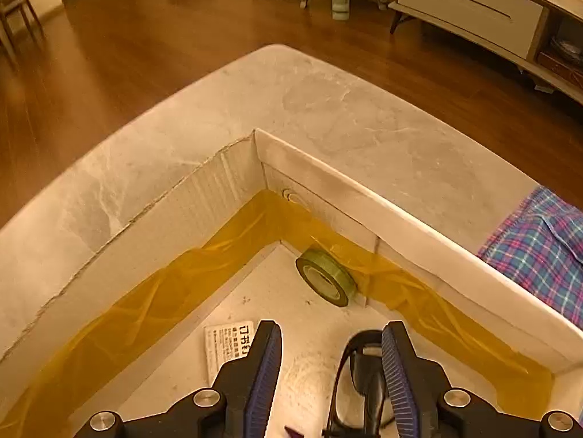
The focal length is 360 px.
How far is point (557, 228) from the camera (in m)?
0.281
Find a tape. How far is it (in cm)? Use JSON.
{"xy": [325, 276], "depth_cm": 23.9}
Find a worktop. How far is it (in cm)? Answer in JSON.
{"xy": [319, 108], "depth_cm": 39.6}
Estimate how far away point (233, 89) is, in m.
0.421
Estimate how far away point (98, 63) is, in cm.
144.0
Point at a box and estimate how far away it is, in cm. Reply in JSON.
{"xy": [423, 231], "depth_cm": 15.4}
